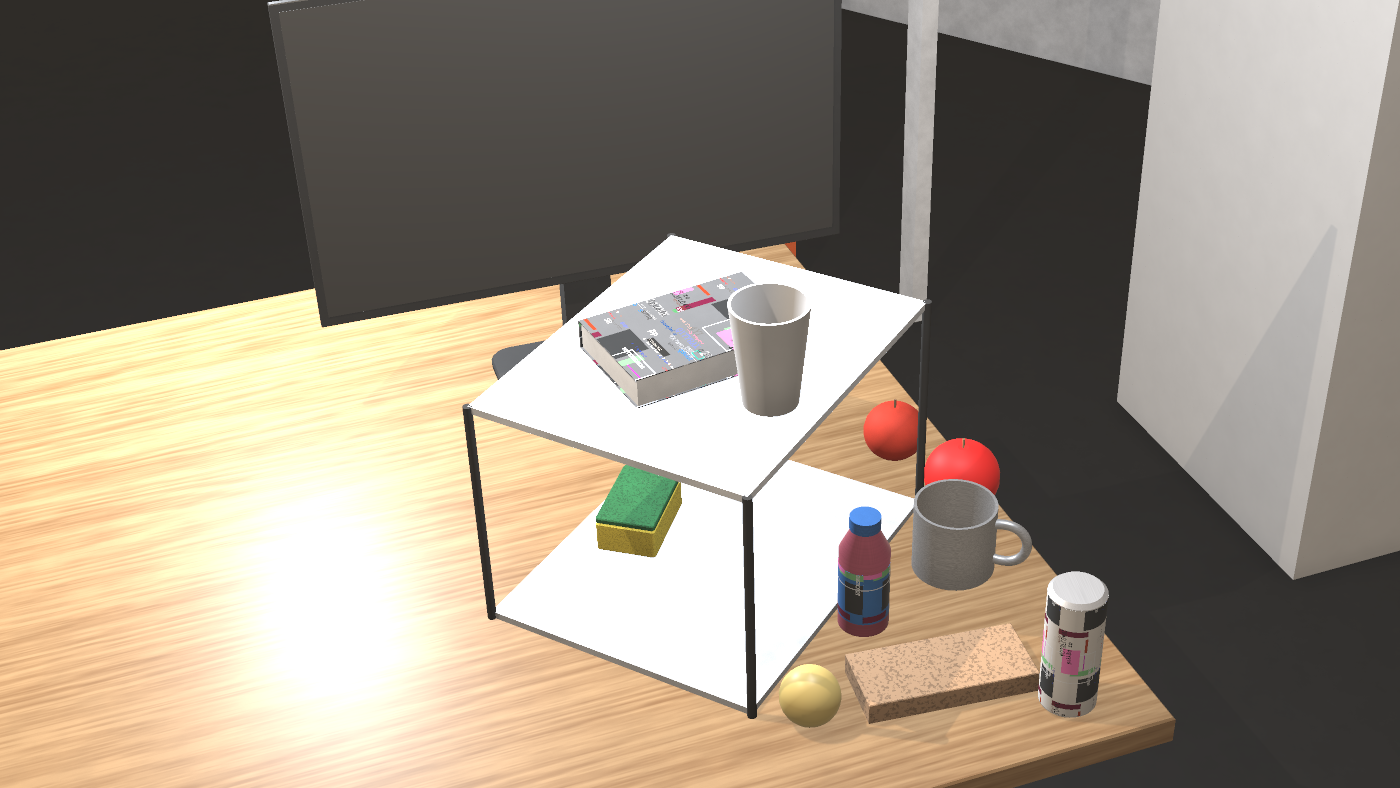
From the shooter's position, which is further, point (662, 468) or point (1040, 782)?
point (1040, 782)

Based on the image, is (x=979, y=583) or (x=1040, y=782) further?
(x=1040, y=782)

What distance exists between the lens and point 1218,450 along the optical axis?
330.1 cm

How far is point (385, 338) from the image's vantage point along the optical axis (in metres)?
2.308

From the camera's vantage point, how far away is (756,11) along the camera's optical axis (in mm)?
2030

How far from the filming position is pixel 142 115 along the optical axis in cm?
482.7

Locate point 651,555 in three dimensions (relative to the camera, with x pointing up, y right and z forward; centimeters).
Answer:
(-16.3, -4.9, 192.2)

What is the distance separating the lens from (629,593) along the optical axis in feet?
6.169

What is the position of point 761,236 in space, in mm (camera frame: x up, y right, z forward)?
(181, 71, 2183)

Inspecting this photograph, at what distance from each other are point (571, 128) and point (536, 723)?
2.157ft

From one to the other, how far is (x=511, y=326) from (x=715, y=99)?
0.425 m

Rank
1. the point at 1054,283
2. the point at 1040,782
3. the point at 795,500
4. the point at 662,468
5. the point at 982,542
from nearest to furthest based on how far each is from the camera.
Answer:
the point at 662,468
the point at 982,542
the point at 795,500
the point at 1040,782
the point at 1054,283

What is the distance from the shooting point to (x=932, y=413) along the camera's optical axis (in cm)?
360.8

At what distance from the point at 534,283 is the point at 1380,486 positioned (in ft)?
5.433

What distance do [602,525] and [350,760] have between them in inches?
14.16

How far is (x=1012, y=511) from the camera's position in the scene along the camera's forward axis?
334.7 centimetres

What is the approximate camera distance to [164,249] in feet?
13.903
